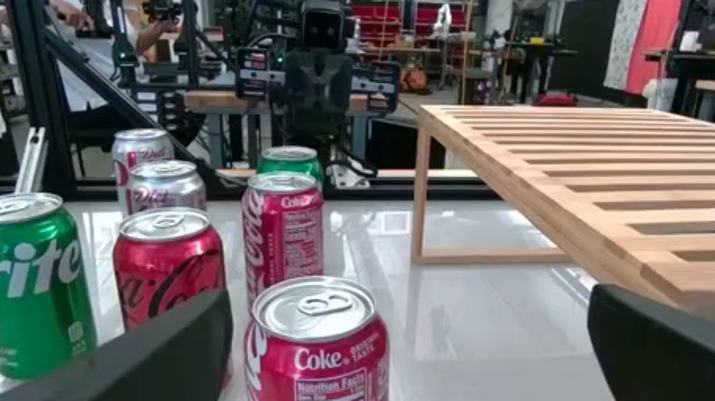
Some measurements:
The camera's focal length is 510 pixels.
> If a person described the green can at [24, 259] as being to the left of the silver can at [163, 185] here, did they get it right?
yes
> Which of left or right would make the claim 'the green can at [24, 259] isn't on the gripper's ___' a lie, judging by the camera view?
left
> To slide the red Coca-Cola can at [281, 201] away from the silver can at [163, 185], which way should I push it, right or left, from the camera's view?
right
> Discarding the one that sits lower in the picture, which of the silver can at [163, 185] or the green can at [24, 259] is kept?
the silver can
